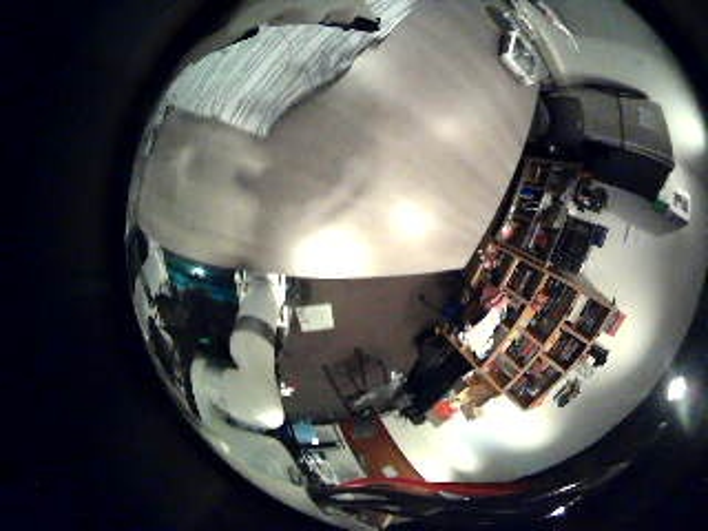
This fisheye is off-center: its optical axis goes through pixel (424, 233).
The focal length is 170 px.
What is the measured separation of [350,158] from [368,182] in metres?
0.05

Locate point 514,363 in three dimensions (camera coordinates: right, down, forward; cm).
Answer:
(99.5, 144.1, 138.7)

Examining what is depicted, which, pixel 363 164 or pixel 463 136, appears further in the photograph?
pixel 463 136

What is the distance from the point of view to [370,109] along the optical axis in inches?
9.40

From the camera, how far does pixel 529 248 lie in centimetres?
173.8

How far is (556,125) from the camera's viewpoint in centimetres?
94.6

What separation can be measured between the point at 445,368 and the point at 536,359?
48.84 inches

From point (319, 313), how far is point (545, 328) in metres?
2.25

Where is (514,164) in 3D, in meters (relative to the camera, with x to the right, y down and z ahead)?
(0.316, -0.243, 0.514)

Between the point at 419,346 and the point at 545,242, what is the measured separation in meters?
1.95

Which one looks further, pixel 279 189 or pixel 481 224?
pixel 481 224

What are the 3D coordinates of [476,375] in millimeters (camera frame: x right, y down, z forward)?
(687, 1857, 1703)

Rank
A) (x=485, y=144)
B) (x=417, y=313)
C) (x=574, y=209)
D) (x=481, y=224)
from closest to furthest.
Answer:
(x=485, y=144) → (x=481, y=224) → (x=574, y=209) → (x=417, y=313)

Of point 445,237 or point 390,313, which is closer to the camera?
point 445,237

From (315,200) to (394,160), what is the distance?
0.532ft

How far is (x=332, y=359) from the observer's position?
4.458ft

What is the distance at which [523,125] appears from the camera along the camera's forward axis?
0.47m

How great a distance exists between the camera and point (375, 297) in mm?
1397

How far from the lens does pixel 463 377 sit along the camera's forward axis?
5.486 ft

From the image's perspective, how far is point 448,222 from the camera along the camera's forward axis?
433mm

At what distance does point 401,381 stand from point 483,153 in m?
3.31

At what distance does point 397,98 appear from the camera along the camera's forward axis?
253 mm

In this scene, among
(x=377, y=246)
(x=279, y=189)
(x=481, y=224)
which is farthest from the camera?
(x=481, y=224)
